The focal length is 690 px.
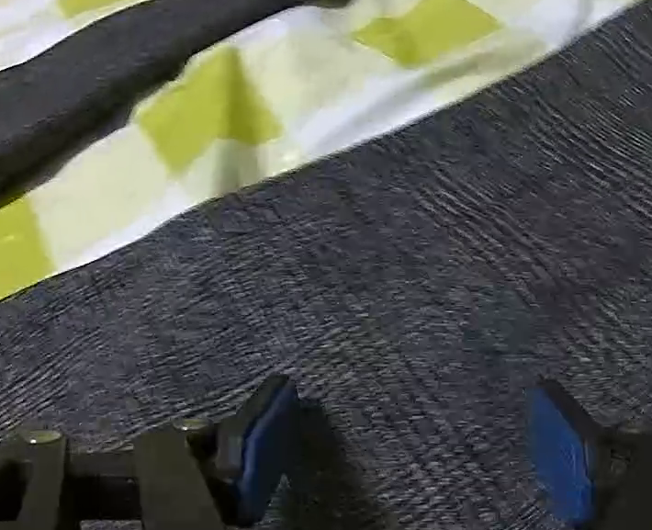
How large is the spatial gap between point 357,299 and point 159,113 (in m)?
0.143

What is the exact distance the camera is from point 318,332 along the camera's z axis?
0.168 meters

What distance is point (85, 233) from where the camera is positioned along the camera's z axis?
0.236 meters

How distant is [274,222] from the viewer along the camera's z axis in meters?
0.195

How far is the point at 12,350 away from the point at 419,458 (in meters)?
0.115

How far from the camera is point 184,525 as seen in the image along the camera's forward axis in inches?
3.03

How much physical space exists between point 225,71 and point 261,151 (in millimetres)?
48

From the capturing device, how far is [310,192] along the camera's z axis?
0.199 metres

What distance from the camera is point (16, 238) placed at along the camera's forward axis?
243mm

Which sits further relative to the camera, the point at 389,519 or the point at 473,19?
the point at 473,19

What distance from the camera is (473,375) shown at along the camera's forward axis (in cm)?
15.1

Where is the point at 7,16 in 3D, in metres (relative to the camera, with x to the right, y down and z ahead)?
(-0.227, -0.167, 0.417)

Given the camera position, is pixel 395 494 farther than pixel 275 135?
No

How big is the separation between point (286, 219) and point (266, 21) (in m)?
0.145

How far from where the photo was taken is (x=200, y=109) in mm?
261

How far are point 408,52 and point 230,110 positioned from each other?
0.079m

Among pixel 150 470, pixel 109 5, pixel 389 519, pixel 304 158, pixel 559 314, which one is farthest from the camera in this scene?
pixel 109 5

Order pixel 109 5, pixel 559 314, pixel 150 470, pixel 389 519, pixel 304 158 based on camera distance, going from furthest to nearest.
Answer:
pixel 109 5 > pixel 304 158 > pixel 559 314 > pixel 389 519 > pixel 150 470

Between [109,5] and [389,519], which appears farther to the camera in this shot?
[109,5]

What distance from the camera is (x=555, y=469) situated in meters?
0.108

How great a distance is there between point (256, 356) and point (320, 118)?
118 millimetres

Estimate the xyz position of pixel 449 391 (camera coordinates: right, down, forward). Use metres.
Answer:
(0.027, 0.028, 0.149)

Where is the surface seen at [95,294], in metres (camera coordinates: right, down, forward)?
(-0.067, 0.009, 0.190)
